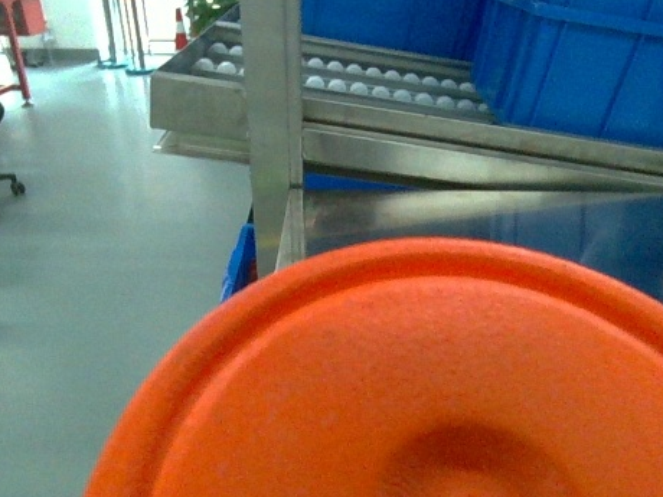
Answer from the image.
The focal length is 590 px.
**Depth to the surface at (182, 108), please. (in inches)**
28.8 inches

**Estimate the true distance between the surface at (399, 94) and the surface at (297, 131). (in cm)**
32.9 centimeters

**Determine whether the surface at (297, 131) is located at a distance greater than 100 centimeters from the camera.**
no

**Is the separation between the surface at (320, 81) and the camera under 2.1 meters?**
yes

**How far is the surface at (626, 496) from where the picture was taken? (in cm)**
6.9 centimeters

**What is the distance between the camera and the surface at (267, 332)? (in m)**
0.082 meters

